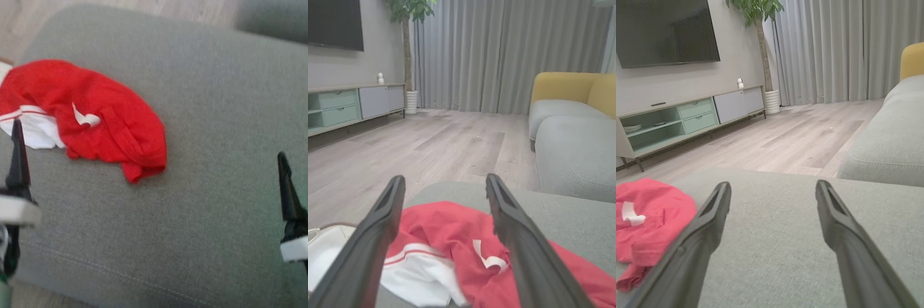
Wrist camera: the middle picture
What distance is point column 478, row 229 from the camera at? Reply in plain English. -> 30 centimeters from the camera.
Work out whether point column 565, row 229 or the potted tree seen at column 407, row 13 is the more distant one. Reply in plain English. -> It would be the potted tree seen at column 407, row 13.
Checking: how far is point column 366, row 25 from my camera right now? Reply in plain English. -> About 254 centimeters.
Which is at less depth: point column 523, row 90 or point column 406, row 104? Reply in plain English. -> Point column 406, row 104 is closest.
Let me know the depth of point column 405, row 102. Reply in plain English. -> Point column 405, row 102 sits about 299 centimeters away.
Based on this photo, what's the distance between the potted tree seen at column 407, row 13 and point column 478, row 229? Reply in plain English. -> That's roughly 351 centimeters.
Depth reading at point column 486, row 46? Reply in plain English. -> I'd say 350 centimeters.
